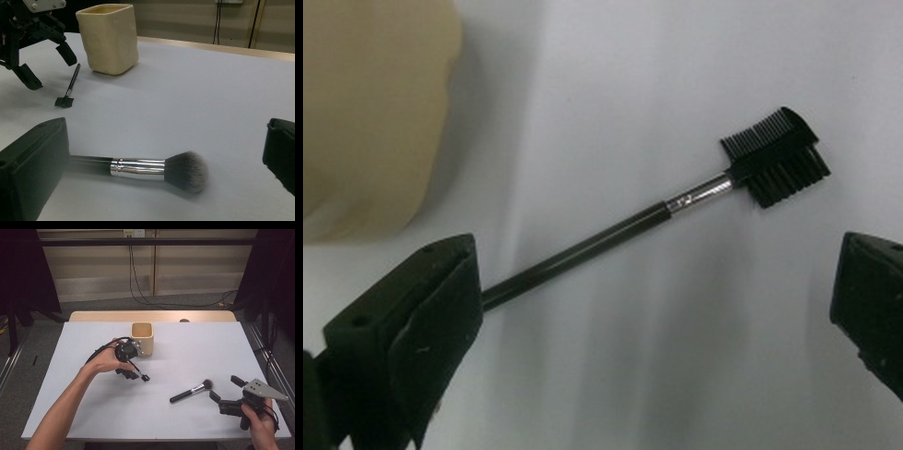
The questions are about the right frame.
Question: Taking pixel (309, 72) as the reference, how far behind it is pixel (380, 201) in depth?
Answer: 3.1 centimetres

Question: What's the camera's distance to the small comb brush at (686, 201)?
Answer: 12.3 centimetres

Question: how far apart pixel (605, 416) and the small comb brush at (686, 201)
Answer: 6.8 centimetres

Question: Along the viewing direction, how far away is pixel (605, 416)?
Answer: 11.8 centimetres

